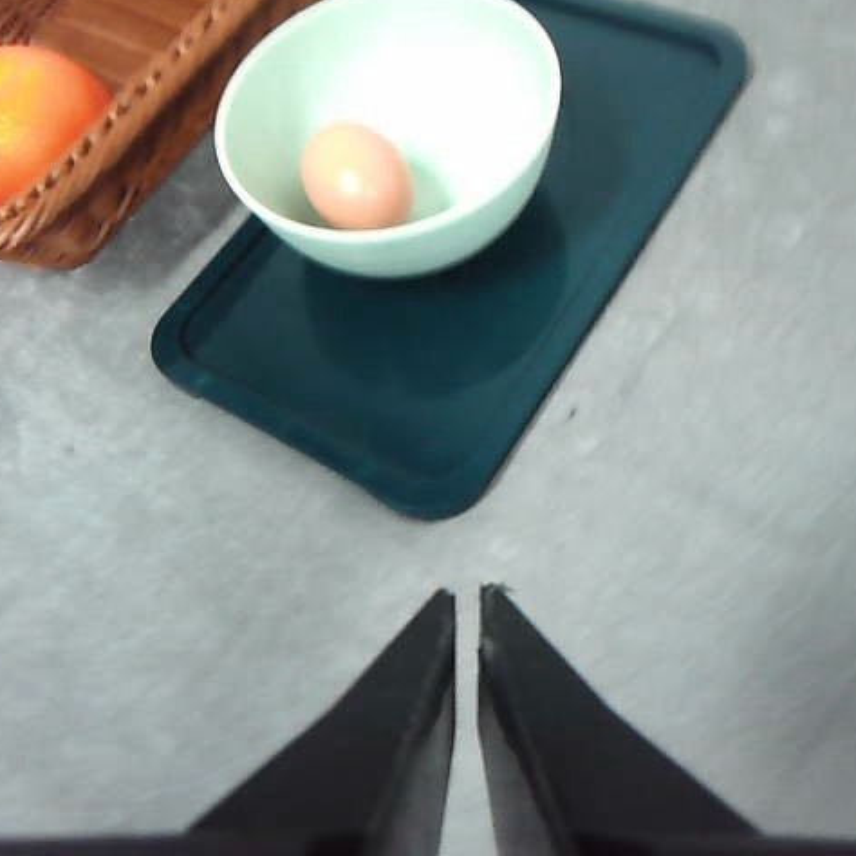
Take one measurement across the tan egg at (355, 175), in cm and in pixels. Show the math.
True span ≈ 4.2 cm
Opposite edges: (302, 175), (409, 175)
Apparent span = 409 - 302 = 107 px
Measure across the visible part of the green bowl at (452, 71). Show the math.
True span ≈ 12.2 cm
Opposite edges: (215, 133), (551, 133)
Apparent span = 551 - 215 = 336 px
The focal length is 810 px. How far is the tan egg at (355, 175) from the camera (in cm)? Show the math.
Depth = focal length * true span / apparent span = 810 * 4.2 / 107 = 31.8 cm
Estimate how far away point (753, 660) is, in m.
0.265
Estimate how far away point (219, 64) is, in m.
0.377
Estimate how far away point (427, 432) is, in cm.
31.3
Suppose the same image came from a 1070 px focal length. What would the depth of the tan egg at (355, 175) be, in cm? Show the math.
Depth = focal length * true span / apparent span = 1070 * 4.2 / 107 = 42.0 cm
